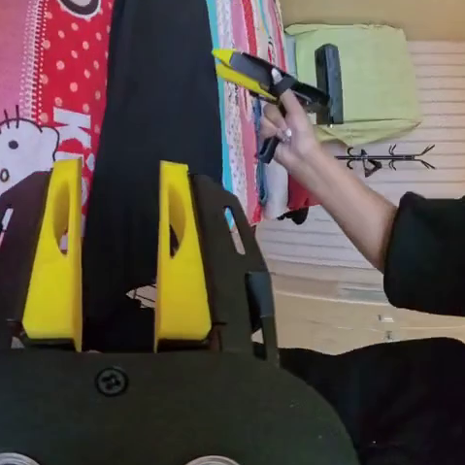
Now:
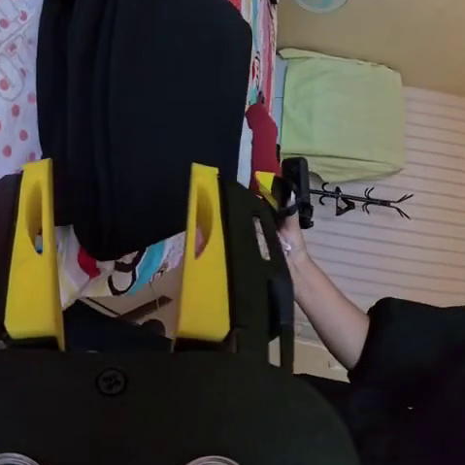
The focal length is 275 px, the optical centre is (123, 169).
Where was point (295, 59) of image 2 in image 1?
[301, 34]
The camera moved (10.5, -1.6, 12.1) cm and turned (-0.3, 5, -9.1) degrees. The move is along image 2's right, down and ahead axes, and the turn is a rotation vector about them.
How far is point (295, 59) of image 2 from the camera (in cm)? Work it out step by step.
Same point in image 1: (301, 34)
Lens distortion: too large to triangulate
Estimated depth ≈ 191.9 cm
